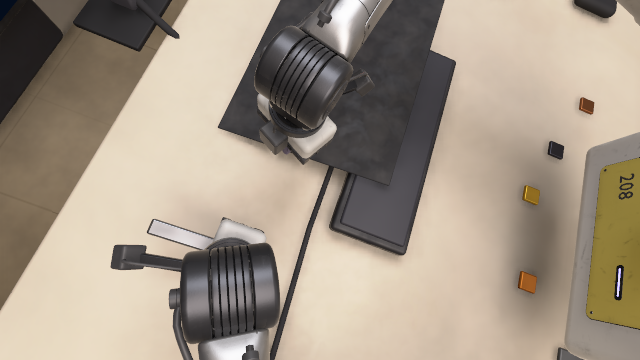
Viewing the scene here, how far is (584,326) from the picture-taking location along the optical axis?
370 mm

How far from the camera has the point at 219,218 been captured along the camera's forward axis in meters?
0.508

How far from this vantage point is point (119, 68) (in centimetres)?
133.2

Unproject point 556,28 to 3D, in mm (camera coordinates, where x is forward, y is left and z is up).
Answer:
(733, -573, 367)

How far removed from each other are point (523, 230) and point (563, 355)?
224mm

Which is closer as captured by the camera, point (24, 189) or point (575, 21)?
point (575, 21)

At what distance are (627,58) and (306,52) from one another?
0.932 metres

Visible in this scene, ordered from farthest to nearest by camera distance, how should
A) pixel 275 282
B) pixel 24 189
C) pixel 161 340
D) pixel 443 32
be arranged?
pixel 24 189, pixel 443 32, pixel 161 340, pixel 275 282

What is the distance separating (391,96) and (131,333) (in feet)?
1.889

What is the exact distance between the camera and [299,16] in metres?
0.610

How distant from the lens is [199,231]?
0.498m

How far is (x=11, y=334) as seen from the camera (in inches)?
16.82

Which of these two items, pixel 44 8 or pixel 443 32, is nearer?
pixel 443 32

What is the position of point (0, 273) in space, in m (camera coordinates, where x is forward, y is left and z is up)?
(1.092, 1.154, -0.338)

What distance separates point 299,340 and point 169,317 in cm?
20.4

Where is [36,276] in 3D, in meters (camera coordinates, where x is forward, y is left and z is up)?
(0.448, 0.420, -0.143)

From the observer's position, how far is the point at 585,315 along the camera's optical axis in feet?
1.227

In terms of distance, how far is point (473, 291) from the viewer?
0.549 meters

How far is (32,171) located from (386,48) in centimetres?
140.7

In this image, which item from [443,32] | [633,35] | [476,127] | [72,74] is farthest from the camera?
[72,74]

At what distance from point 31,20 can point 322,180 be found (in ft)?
1.706

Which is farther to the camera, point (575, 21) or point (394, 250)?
point (575, 21)

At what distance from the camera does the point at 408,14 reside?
616mm
